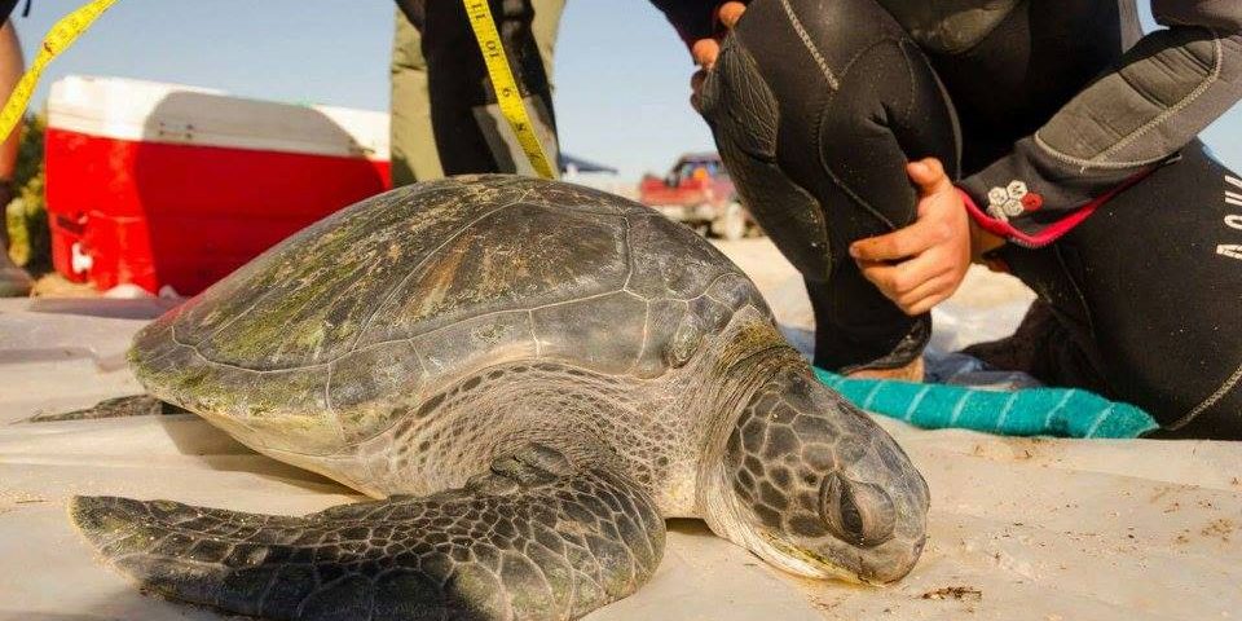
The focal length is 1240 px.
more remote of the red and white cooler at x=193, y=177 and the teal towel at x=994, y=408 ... red and white cooler
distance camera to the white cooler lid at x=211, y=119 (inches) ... 91.1
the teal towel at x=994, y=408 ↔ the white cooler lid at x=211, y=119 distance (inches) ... 60.9
